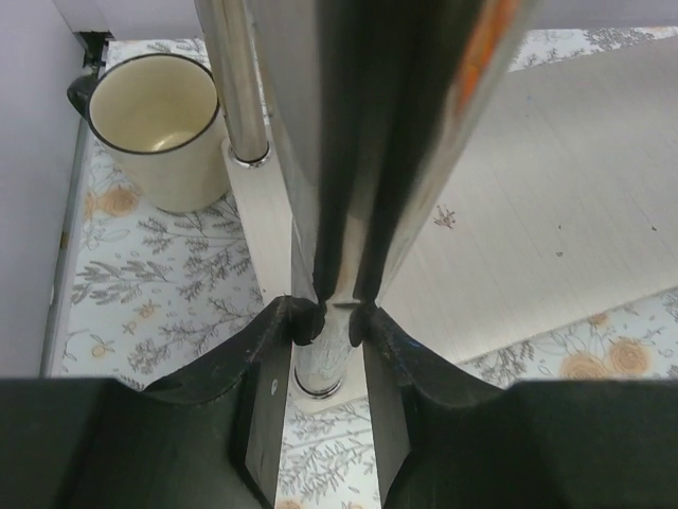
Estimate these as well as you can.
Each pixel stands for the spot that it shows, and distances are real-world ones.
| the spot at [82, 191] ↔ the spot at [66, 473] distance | 38.3 cm |
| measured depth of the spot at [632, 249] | 27.6 cm |
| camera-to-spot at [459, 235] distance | 27.2 cm |
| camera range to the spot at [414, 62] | 4.6 cm |
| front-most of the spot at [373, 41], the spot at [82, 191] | the spot at [373, 41] |
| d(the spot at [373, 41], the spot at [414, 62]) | 0.5 cm |
